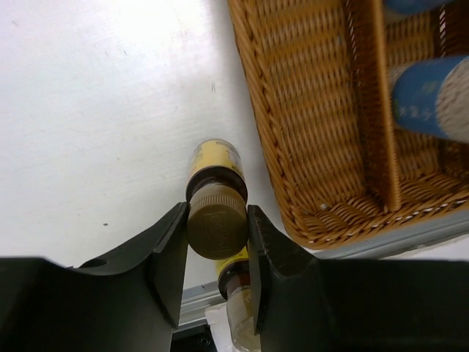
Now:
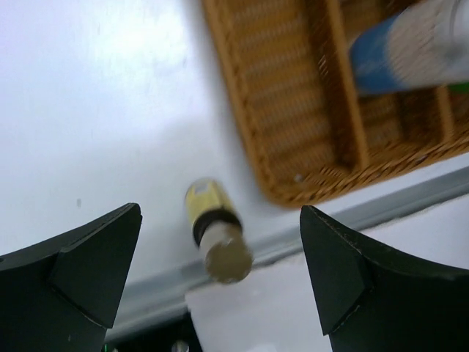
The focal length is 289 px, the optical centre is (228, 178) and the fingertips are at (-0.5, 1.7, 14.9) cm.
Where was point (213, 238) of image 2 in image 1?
[240, 315]
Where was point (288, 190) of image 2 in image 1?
[313, 228]
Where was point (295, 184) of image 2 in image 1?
[321, 216]
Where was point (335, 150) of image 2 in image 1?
[364, 182]
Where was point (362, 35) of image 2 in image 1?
[409, 70]
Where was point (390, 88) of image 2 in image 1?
[435, 134]
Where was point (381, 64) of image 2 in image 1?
[428, 115]
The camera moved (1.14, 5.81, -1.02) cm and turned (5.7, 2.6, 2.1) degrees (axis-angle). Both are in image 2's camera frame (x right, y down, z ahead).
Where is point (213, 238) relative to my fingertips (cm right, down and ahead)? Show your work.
Match in image 1: (240, 315)
Lens distortion: small
With the camera's turn undone = (240, 315) rotated by (-5.7, -2.6, -2.1) degrees = (233, 352)
Parallax in y = 352 - 238 = 114 px
Pixels from centre = 352 - 178 = 174 px
Depth = (focal length * move down - pixels from centre * move ahead) / parallax = (289 * 5.81 - 174 * (-1.02)) / 114 = (1679.09 - (-177.48)) / 114 = 1856.57 / 114 = 16.3 cm
Right of the camera = (x - centre x) * depth / focal length = (213 - 228) * 16.3 / 289 = -0.8 cm
Down from the camera = (y - centre y) * depth / focal length = (238 - 178) * 16.3 / 289 = 3.4 cm
Offset = (right, down, depth) - fingertips = (-0.8, 3.4, 16.3) - (-0.5, 1.7, 14.9) = (-0.3, 1.7, 1.4) cm
Is that point where the fingertips would close? no
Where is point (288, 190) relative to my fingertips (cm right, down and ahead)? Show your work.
Match in image 1: (313, 228)
Lens distortion: small
With the camera's turn undone = (313, 228) rotated by (-5.7, -2.6, -2.1) degrees = (303, 254)
Parallax in y = 254 - 190 = 64 px
Pixels from centre = 254 - 178 = 76 px
Depth = (focal length * move down - pixels from centre * move ahead) / parallax = (289 * 5.81 - 76 * (-1.02)) / 64 = (1679.09 - (-77.52)) / 64 = 1756.61 / 64 = 27.4 cm
Right of the camera = (x - centre x) * depth / focal length = (288 - 228) * 27.4 / 289 = 5.7 cm
Down from the camera = (y - centre y) * depth / focal length = (190 - 178) * 27.4 / 289 = 1.1 cm
Offset = (right, down, depth) - fingertips = (5.7, 1.1, 27.4) - (-0.5, 1.7, 14.9) = (6.2, -0.6, 12.5) cm
Is that point where the fingertips would close? no
